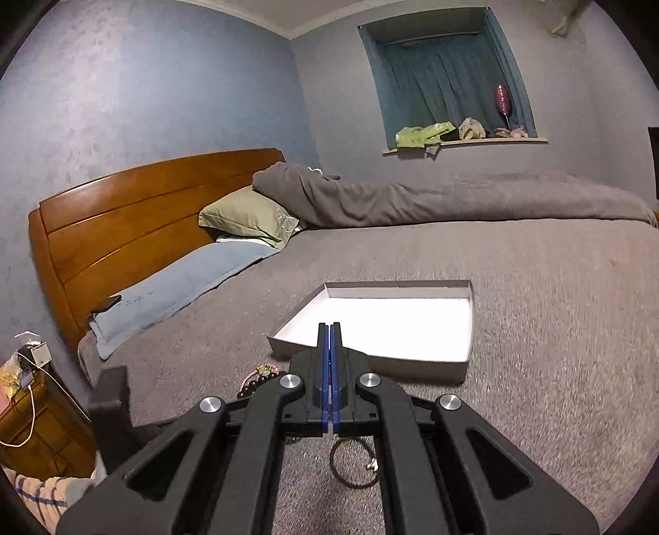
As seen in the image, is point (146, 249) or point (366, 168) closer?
point (146, 249)

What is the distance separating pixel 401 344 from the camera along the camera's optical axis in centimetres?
33.8

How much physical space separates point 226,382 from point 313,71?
280.4 centimetres

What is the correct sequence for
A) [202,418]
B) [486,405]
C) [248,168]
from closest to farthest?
[202,418] < [486,405] < [248,168]

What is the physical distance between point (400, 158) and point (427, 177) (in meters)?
0.311

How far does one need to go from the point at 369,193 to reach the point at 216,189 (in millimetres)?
831

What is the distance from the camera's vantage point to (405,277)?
0.537 metres

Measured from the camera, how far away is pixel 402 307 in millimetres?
424

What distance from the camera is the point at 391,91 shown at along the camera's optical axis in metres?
2.050

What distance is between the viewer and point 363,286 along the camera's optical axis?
48.1cm

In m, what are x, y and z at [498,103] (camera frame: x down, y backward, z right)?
(-1.779, -1.788, 1.831)

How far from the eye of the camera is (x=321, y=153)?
2.434 metres

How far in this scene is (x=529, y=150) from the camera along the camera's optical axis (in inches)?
60.04

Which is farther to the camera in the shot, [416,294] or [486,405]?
[416,294]

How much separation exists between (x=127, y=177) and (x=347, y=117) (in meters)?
2.036

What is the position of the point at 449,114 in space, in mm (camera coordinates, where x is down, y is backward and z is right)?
(-1720, -2181, 1363)

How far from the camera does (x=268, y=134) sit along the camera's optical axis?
1799 millimetres
